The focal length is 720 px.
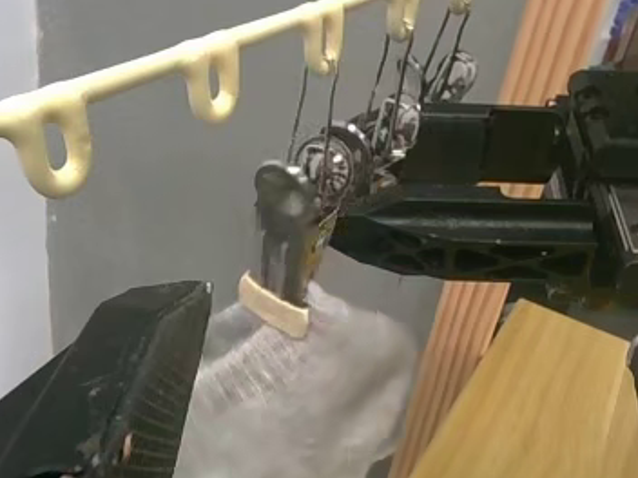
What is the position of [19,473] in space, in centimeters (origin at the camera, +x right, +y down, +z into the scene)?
(-2.5, 1.9, 5.9)

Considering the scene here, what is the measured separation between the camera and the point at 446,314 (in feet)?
1.979

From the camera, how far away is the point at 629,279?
148 mm

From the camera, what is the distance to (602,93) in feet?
0.573

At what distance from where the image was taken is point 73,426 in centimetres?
6.4

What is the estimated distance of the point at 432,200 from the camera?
165mm

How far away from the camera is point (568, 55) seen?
0.499 metres

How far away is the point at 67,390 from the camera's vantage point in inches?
2.70

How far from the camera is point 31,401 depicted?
0.223 ft

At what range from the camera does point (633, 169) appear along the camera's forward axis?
0.499 ft

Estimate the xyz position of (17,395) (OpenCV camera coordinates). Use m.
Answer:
(-0.029, 0.015, 0.069)

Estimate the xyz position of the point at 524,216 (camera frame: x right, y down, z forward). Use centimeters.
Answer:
(4.7, -0.5, 16.1)
